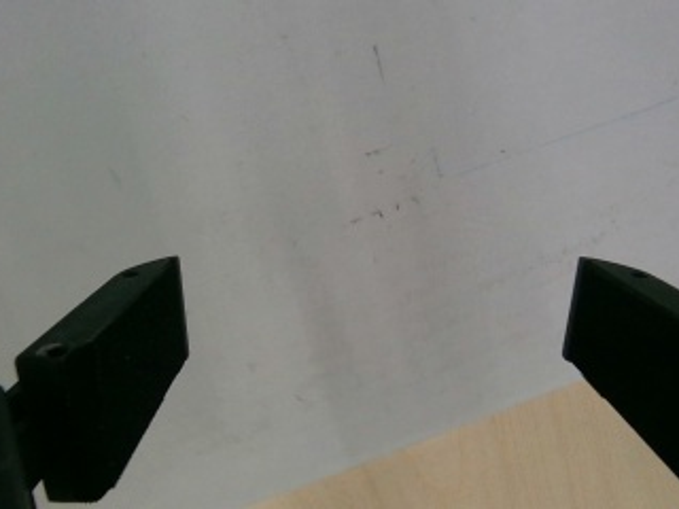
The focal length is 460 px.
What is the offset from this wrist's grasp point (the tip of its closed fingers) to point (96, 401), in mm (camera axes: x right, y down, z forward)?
(-43, 15, -46)

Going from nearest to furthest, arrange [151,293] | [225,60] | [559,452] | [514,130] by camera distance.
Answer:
[151,293]
[225,60]
[514,130]
[559,452]

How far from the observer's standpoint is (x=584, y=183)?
0.224 m

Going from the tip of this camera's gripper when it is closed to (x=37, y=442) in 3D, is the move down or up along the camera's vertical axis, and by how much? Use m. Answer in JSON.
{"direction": "down", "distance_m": 0.020}

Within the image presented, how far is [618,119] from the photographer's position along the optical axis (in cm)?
22.2

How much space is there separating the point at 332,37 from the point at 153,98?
8.1cm

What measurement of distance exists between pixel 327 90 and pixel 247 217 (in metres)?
0.066

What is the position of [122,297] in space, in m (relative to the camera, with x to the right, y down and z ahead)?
(-0.037, 0.007, 0.078)

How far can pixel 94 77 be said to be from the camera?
0.621ft

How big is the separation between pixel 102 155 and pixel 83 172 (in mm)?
11

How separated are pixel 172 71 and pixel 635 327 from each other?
189mm

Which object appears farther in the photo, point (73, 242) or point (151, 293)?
point (73, 242)

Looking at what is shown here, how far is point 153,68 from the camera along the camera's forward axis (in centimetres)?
19.2

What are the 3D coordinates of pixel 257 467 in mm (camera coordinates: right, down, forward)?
(-39, 103, 221)

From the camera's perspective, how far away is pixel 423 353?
0.224m

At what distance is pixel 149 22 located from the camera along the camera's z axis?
7.45 inches

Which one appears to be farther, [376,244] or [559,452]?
[559,452]

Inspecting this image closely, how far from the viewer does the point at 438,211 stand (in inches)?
8.52

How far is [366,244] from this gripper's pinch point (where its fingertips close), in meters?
0.102

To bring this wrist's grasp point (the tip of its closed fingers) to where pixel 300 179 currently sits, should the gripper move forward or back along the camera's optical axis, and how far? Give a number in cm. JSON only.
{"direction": "forward", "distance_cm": 9.3}

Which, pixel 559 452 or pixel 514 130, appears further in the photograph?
pixel 559 452

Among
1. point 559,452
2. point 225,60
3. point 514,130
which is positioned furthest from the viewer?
point 559,452

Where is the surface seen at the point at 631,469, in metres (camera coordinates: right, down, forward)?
(0.157, 0.116, 0.249)

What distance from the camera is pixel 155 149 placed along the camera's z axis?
0.644 ft

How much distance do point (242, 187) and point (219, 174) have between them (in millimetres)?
11

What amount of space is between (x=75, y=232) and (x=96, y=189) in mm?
21

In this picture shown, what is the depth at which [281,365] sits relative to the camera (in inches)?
8.50
